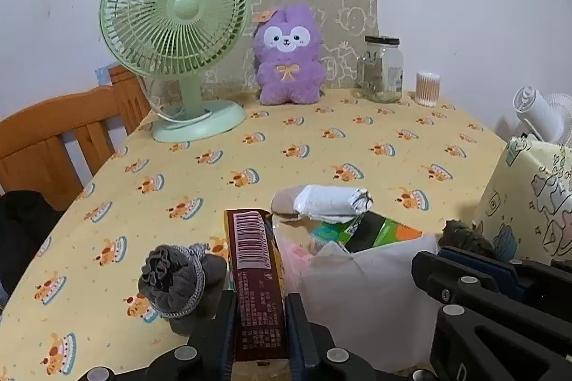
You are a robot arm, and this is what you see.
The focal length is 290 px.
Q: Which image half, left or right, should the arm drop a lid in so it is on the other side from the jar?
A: left
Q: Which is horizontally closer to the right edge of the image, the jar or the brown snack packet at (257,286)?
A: the jar
